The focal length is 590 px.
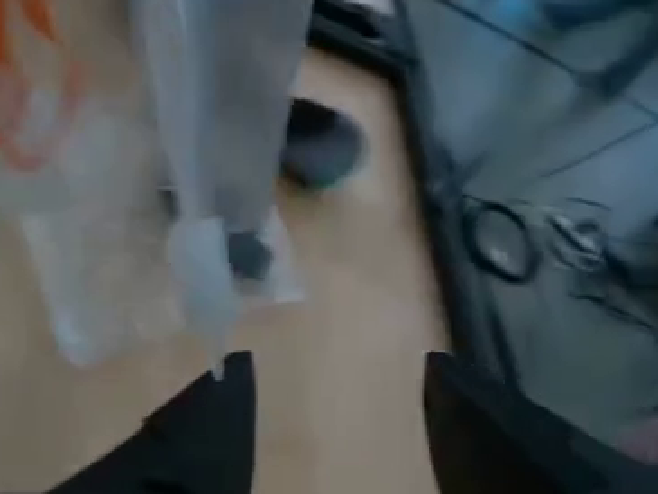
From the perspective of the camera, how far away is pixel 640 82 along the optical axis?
362.1 centimetres

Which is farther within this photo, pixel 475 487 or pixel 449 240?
pixel 449 240

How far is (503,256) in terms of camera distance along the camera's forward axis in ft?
6.120

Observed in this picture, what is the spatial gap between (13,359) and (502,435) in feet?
0.858

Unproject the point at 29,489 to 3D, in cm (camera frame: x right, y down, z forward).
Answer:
(-13.2, 10.7, 24.2)

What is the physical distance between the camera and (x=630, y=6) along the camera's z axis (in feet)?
13.730

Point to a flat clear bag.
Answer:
[119, 289]

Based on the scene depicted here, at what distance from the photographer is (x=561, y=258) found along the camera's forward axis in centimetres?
205.5

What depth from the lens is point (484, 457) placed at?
7.8cm

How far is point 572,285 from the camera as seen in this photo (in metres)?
2.008

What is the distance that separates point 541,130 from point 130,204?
245.8cm

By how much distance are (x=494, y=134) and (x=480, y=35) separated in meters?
0.697

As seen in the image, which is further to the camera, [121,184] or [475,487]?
[121,184]

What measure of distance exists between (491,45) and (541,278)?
130.3cm

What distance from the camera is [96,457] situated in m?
0.265

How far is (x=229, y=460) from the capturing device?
0.247 ft

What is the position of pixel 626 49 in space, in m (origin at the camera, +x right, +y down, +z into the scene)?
(1.803, -1.201, 3.787)

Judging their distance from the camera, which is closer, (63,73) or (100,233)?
(100,233)
